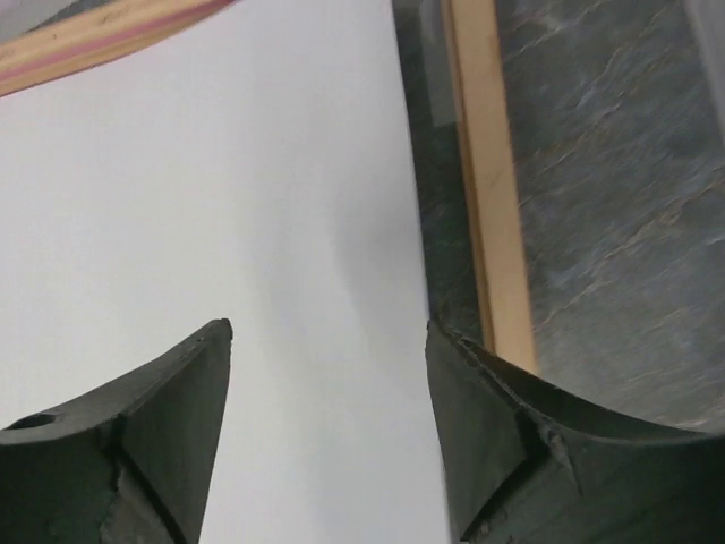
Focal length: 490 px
Say which is nearer to the lens: the surface at column 622, row 501 or the surface at column 133, row 58. Answer: the surface at column 622, row 501
need distance the surface at column 178, row 95 to the surface at column 296, row 312
Report lengths in millimeters. No need to be exact. Answer: about 131 mm
Camera-to-surface at column 385, row 411 range? Report lengths in millimeters. No need to be exact. Answer: about 243 mm
Which of these two is further from the camera: the surface at column 148, row 375, the surface at column 131, row 285? Answer: the surface at column 131, row 285
